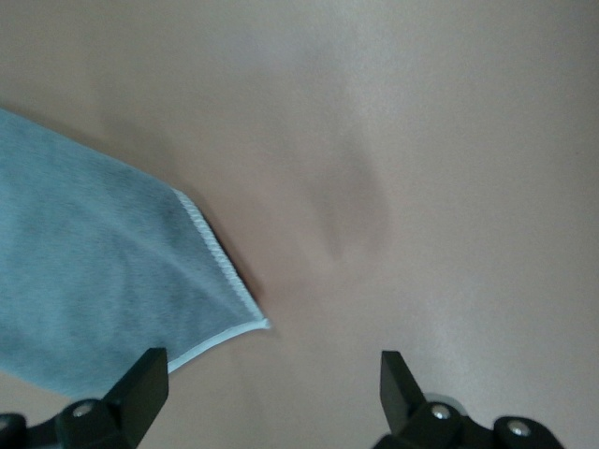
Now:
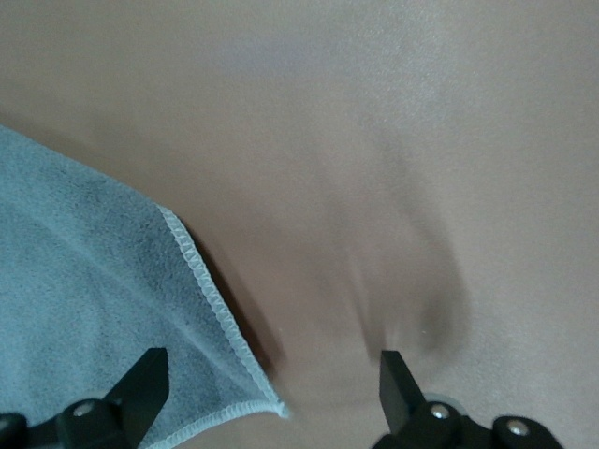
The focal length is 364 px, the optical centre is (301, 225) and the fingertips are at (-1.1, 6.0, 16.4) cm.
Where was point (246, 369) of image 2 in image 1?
[240, 298]
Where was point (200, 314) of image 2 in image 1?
[207, 263]
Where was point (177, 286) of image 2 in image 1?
[190, 244]
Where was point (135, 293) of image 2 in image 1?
[156, 251]
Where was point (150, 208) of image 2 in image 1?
[167, 190]
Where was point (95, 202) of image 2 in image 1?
[127, 186]
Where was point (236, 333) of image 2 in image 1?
[233, 274]
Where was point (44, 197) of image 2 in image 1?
[87, 182]
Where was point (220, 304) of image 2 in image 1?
[221, 255]
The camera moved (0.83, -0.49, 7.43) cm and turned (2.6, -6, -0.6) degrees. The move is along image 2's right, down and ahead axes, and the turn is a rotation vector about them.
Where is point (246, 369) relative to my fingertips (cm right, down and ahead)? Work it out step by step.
Match in image 1: (240, 298)
Lens distortion: small
With the camera's turn undone = (240, 298) rotated by (-2.6, 6, 0.6) degrees = (277, 314)
Disparity in y = 314 - 369 = -55 px
Pixels from centre = 314 - 225 = 89 px
Depth = (focal length * move down - pixels from centre * move ahead) / disparity = (364 * (-0.49) - 89 * 7.43) / (-55) = (-178.36 - 661.27) / (-55) = -839.63 / (-55) = 15.3 cm
Right of the camera = (x - centre x) * depth / focal length = (246 - 301) * 15.3 / 364 = -2.3 cm
Down from the camera = (y - centre y) * depth / focal length = (369 - 225) * 15.3 / 364 = 6.1 cm
Offset = (right, down, depth) - fingertips = (-2.3, 6.1, 15.3) - (-1.1, 6.0, 16.4) = (-1.2, 0.1, -1.1) cm
If I closed now, would that point be between the fingertips? yes
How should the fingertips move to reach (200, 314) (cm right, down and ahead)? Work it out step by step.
Match in image 1: (207, 263)
Lens distortion: small
With the camera's turn undone = (207, 263) rotated by (-2.6, 6, 0.6) degrees = (246, 278)
Disparity in x = 246 - 200 = 46 px
Pixels from centre = 246 - 301 = -55 px
Depth = (focal length * move right - pixels from centre * move ahead) / disparity = (364 * 0.83 - (-55) * 7.43) / 46 = (302.12 - (-408.65)) / 46 = 710.77 / 46 = 15.5 cm
Right of the camera = (x - centre x) * depth / focal length = (200 - 301) * 15.5 / 364 = -4.3 cm
Down from the camera = (y - centre y) * depth / focal length = (314 - 225) * 15.5 / 364 = 3.8 cm
Offset = (right, down, depth) - fingertips = (-4.3, 3.8, 15.5) - (-1.1, 6.0, 16.4) = (-3.2, -2.2, -0.9) cm
If I closed now, would that point be between the fingertips? no
